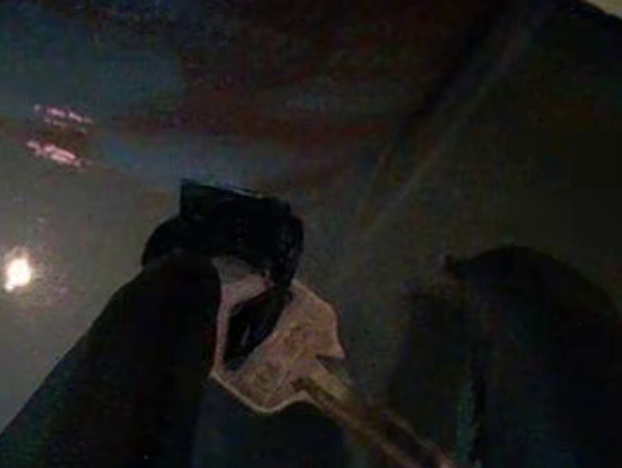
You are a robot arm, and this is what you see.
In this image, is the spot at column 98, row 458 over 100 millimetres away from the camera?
no
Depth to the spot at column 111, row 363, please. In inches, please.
around 2.9 inches
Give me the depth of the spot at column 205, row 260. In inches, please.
around 4.2 inches
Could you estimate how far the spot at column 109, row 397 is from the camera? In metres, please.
around 0.069 metres
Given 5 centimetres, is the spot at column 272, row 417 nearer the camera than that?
no
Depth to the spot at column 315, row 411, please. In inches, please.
around 4.6 inches
